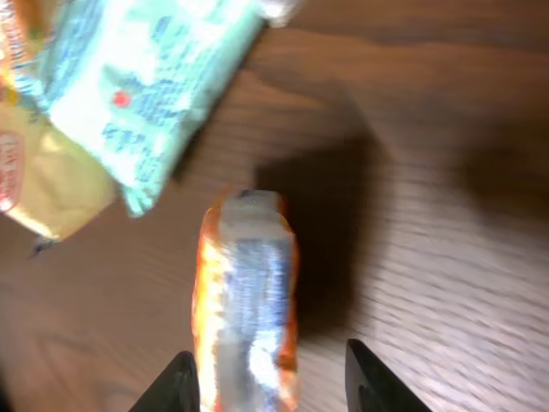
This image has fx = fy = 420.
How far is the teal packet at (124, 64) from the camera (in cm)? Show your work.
Physical size ≈ 6.3 cm
Endpoints: (55, 22), (206, 114)
Apparent size = √((206 - 55)² + (114 - 22)²) = 177 px
Depth = focal length × physical size / apparent size = 420 × 6.3 / 177 = 14.9 cm
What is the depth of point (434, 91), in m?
0.12
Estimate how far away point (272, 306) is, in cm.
11.3
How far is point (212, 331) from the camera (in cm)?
11.3
